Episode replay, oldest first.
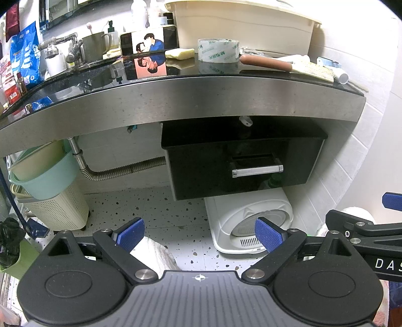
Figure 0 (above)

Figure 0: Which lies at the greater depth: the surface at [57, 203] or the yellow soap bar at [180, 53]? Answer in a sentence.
The surface at [57, 203] lies farther out.
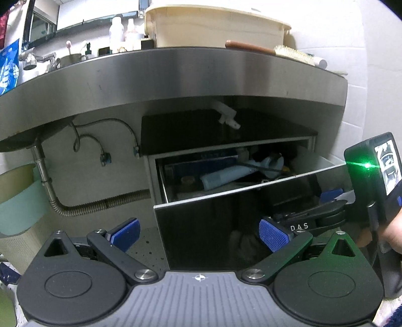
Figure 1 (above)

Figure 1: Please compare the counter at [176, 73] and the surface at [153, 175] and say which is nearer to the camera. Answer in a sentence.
Pretty sure it's the counter at [176, 73].
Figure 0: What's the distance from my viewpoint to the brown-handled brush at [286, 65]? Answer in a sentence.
I'd say 10.9 inches.
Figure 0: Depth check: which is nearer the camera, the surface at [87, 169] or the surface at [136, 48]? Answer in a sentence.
The surface at [136, 48] is closest.
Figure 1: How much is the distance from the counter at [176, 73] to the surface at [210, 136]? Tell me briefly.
Somewhere around 7.7 inches.
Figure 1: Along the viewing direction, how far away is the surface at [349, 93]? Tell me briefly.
Somewhere near 12.5 inches.
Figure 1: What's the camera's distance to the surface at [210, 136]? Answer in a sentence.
The camera is 15.9 inches from the surface at [210, 136].
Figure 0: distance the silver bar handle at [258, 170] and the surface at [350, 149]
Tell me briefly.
Around 10.6 inches.
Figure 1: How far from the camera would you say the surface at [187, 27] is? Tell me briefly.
Maybe 14.0 inches.
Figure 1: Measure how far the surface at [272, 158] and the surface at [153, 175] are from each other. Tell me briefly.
About 12.2 inches, straight-line.
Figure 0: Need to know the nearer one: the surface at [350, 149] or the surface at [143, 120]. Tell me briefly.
The surface at [143, 120].
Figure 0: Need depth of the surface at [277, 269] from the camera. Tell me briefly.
Around 2.5 inches.
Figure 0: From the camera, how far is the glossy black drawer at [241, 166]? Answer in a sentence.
That's 18.2 inches.
